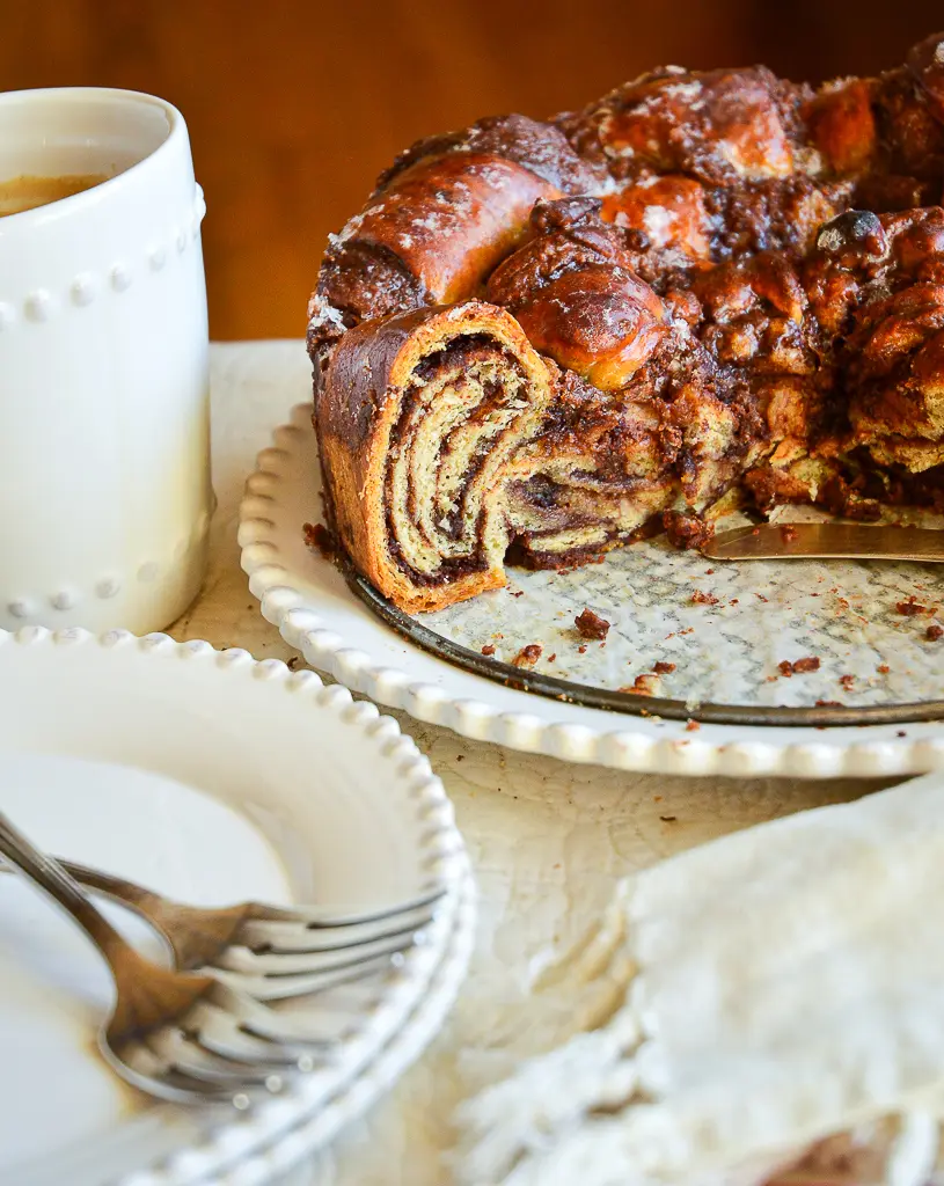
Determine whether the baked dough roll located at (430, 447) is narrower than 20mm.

no

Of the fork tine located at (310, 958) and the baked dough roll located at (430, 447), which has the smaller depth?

the fork tine

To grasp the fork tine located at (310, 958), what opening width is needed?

4mm

